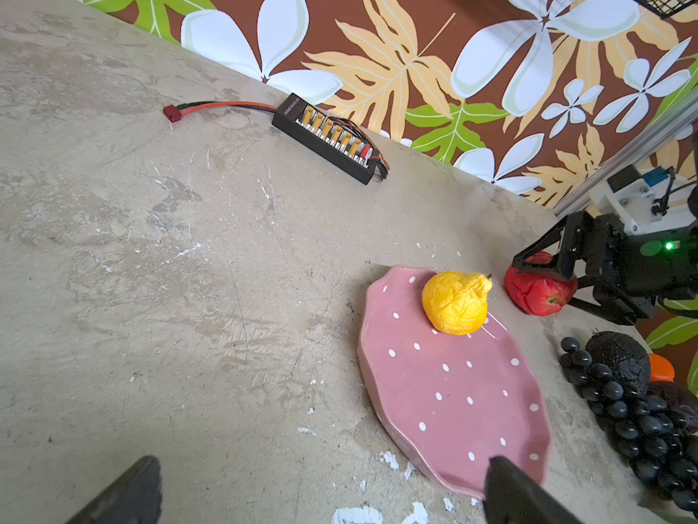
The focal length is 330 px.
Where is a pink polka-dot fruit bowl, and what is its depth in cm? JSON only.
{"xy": [454, 390], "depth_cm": 28.1}
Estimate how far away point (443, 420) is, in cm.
25.9
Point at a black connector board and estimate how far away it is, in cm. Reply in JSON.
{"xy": [301, 119], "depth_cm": 41.1}
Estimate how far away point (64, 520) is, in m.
0.145
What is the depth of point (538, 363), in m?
0.382
